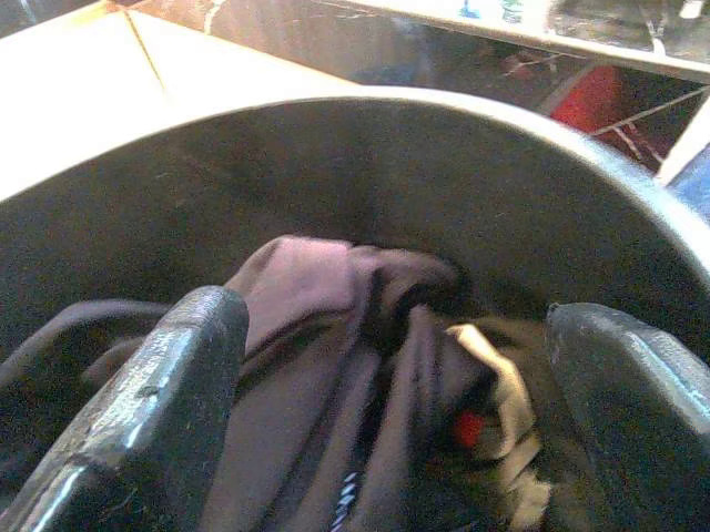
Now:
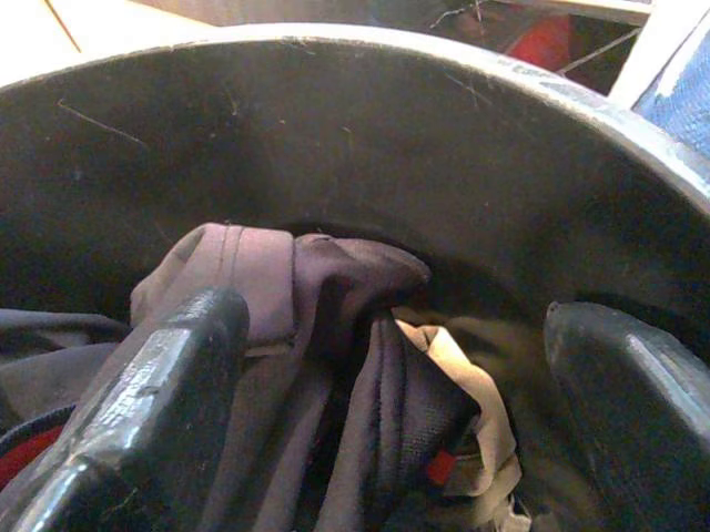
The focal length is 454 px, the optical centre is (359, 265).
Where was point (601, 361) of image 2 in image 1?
on the gripper
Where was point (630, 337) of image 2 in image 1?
on the gripper
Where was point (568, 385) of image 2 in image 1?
on the gripper
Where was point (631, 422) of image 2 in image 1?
on the gripper
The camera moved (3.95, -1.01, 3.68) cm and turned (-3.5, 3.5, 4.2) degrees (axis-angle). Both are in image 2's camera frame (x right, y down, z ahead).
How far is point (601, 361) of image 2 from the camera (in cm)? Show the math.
Same point in image 1: it moves with the camera, so can't triangulate
Depth ~ 8.2 cm
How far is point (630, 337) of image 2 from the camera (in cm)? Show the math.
Same point in image 1: it moves with the camera, so can't triangulate
Depth ~ 7.7 cm
